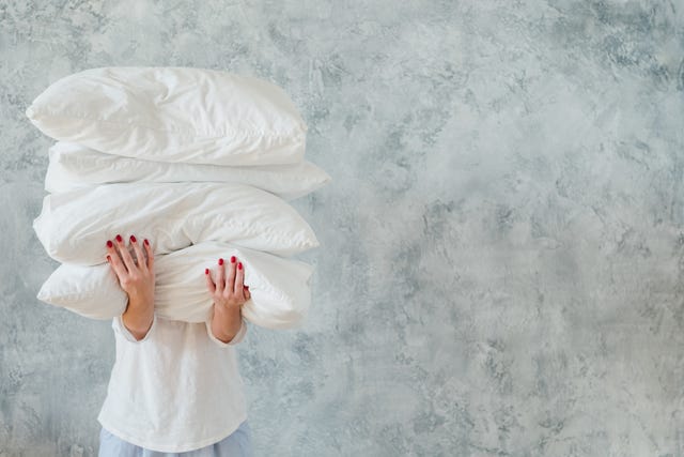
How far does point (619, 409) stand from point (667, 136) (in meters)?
0.79

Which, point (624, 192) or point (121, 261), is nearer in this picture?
point (121, 261)

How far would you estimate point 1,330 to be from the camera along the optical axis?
230 centimetres

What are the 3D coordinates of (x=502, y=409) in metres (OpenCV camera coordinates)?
(0.46, 0.52, 2.35)

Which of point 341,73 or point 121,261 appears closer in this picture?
point 121,261

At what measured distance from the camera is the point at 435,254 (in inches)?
91.0

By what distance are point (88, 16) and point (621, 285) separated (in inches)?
65.5

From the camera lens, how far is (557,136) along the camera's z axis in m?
2.29

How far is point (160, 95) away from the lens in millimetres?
1538

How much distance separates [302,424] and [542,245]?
857mm

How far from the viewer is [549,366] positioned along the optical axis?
2340 millimetres

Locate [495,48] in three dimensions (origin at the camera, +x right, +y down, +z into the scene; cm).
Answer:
(42, -50, 226)

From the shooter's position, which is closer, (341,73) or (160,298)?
(160,298)

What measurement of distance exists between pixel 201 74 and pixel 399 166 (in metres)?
0.83

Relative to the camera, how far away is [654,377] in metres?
2.36

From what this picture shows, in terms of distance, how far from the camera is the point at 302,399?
2355mm

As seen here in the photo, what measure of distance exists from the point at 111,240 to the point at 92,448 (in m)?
1.08

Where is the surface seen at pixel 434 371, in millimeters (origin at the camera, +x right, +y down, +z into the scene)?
(265, 410, 2338)

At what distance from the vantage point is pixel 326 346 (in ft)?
7.65

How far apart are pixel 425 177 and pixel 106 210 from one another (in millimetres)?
1055

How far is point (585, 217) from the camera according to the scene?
7.57 ft
